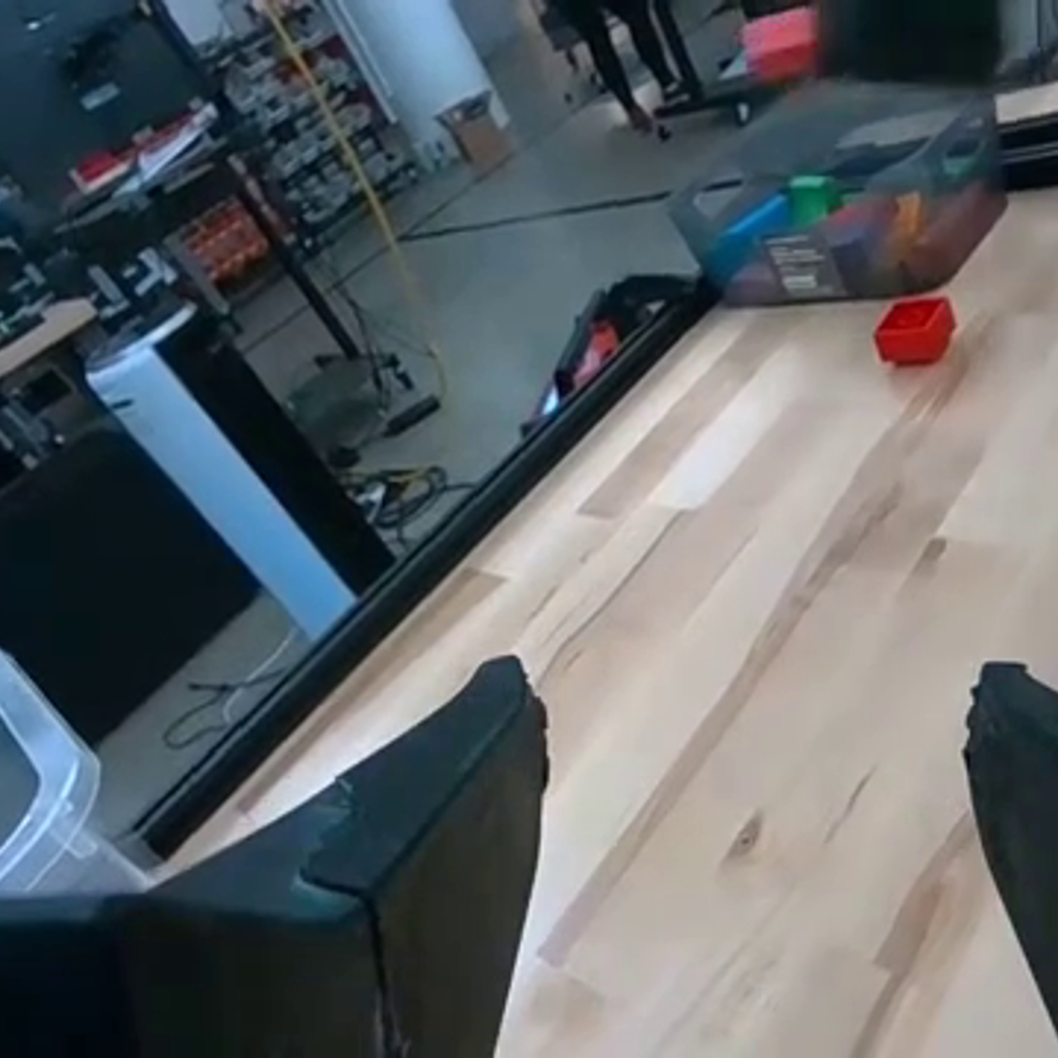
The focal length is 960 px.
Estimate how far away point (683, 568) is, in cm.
46.2
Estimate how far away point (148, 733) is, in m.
2.363
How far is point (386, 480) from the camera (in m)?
2.851
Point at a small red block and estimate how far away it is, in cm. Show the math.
Location: (915, 327)
Edge pixels: (877, 330), (953, 330)
Apparent size = 953 - 877 = 76 px
Real size: about 4.0 cm
Distance = focal length * real size / apparent size = 960 * 4.0 / 76 = 50.5 cm
